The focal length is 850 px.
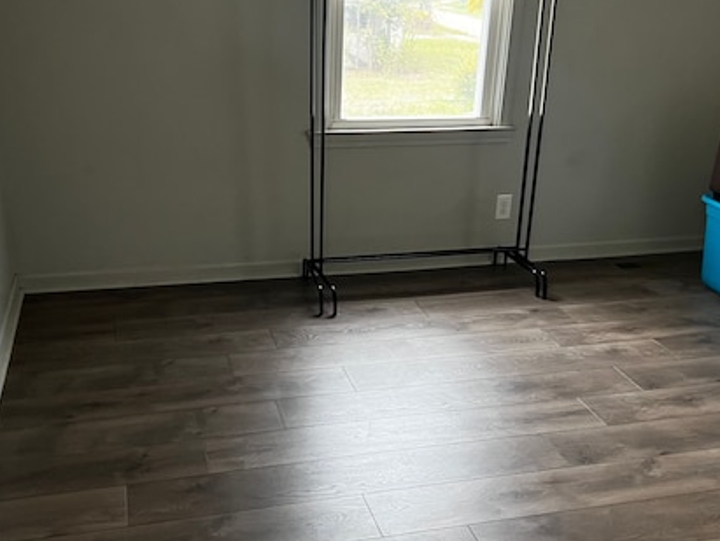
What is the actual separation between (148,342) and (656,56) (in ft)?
8.78

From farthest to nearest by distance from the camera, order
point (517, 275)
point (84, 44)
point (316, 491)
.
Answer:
point (517, 275) > point (84, 44) > point (316, 491)

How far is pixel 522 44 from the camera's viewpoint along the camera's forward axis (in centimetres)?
389

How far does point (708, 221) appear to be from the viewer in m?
3.87

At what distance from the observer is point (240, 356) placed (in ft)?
10.2

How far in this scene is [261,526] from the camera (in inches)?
83.8

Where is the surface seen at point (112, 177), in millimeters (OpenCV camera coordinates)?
(-1047, -393, 3603)

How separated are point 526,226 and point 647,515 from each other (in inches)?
84.9

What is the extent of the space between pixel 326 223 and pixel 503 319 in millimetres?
938

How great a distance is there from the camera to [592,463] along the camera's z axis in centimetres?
248

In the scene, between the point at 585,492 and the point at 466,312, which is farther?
the point at 466,312

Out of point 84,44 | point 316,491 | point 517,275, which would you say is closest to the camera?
point 316,491

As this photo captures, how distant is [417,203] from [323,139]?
64cm

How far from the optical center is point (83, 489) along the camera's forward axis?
7.39ft

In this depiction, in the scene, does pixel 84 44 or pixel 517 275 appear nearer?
pixel 84 44

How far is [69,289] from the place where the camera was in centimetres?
368

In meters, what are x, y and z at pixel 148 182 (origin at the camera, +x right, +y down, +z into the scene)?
(-0.91, -0.37, 3.65)

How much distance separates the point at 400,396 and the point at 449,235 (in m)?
1.42

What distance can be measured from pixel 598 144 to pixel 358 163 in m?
1.19

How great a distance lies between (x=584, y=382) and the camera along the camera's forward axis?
9.79 ft

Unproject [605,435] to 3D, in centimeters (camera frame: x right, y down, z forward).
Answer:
(76, 51, 264)

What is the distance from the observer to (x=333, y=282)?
3909 mm

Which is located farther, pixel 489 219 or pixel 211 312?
pixel 489 219
